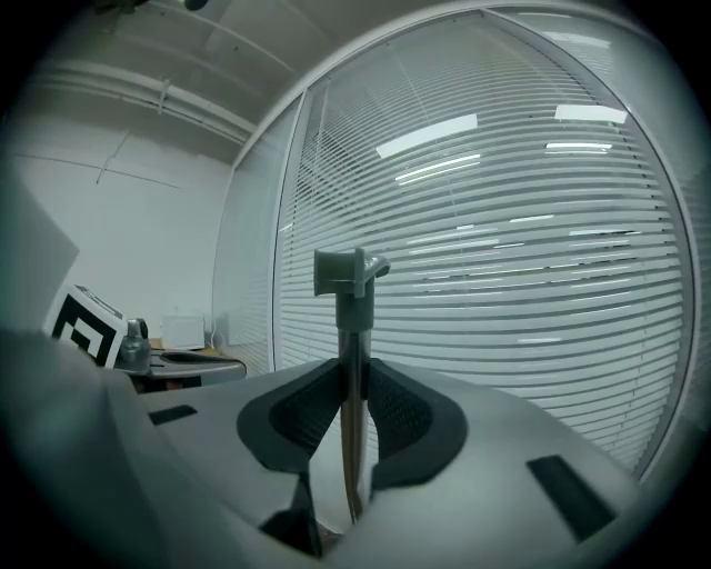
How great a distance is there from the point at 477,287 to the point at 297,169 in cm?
64.0

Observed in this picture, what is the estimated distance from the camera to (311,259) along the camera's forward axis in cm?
41.7

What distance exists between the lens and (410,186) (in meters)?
0.283

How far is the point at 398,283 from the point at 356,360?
209 mm

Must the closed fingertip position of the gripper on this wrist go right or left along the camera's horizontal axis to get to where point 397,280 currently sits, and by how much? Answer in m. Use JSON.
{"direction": "right", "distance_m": 0.075}

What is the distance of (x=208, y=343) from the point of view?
0.822 meters

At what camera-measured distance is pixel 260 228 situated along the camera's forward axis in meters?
0.609

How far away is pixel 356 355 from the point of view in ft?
0.308

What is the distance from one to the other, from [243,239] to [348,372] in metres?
0.858

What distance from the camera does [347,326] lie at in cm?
9.0

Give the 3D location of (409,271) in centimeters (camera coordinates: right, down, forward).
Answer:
(8.7, -1.6, 27.7)

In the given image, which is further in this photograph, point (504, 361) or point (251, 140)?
point (251, 140)

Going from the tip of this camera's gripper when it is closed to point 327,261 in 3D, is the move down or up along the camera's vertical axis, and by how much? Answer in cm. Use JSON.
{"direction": "up", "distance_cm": 6.2}

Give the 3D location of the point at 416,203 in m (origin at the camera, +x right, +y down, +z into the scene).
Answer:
(0.104, -0.138, 0.276)

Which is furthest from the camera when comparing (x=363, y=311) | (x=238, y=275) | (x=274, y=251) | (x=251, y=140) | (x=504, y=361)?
(x=251, y=140)

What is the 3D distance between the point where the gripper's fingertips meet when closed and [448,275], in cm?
20.8

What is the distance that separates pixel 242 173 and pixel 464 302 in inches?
57.53

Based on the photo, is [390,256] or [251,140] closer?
[390,256]

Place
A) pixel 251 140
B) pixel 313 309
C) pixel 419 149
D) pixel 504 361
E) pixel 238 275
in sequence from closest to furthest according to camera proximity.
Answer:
pixel 504 361
pixel 419 149
pixel 313 309
pixel 238 275
pixel 251 140

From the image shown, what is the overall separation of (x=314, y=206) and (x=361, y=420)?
46.9 centimetres

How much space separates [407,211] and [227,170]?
1.829 metres

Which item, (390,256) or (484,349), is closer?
(484,349)

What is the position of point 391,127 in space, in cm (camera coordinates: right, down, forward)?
(7.9, -36.3, 31.0)

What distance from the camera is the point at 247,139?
1150 mm

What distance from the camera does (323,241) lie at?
39.8 cm

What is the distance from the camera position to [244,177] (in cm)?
88.7

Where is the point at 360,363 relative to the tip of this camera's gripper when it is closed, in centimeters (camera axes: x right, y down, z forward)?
(0.8, -0.3, -1.2)
